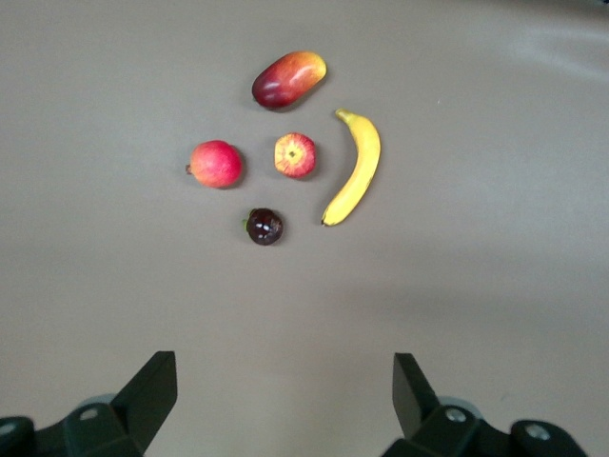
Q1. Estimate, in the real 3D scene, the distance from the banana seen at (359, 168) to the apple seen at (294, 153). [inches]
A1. 4.2

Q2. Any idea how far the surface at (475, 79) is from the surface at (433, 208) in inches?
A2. 8.6

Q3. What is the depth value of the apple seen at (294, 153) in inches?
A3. 22.1

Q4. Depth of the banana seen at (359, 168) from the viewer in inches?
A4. 23.1

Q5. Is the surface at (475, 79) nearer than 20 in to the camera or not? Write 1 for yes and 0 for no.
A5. 0

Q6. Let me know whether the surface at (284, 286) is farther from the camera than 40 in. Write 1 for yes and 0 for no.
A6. 0

